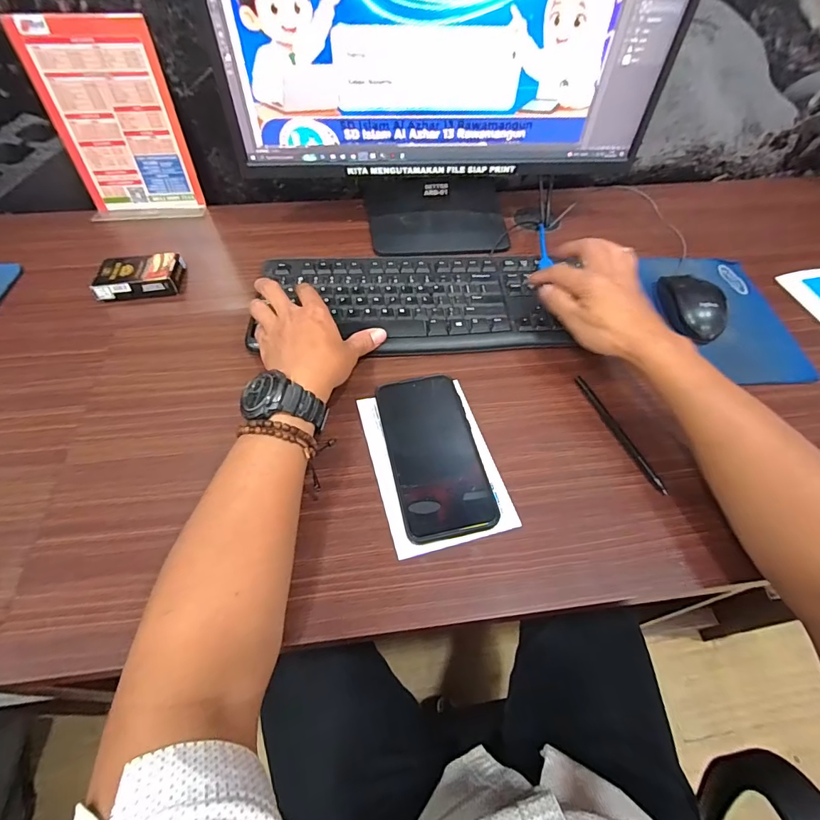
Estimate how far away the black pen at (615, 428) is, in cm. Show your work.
Edge pixels: (575, 377), (666, 495)
Physical span across the view: about 14.4 cm
Apparent span = sqrt((666 - 575)^2 + (495 - 377)^2) = 149 px
Focal length: about 430 px
Depth = focal length * physical span / apparent span = 430 * 14.4 / 149 = 41.6 cm
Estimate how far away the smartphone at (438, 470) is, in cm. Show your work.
Edge pixels: (419, 378), (456, 537)
Physical span across the view: about 15.0 cm
Apparent span = sqrt((456 - 419)^2 + (537 - 378)^2) = 163 px
Depth = focal length * physical span / apparent span = 430 * 15.0 / 163 = 39.6 cm
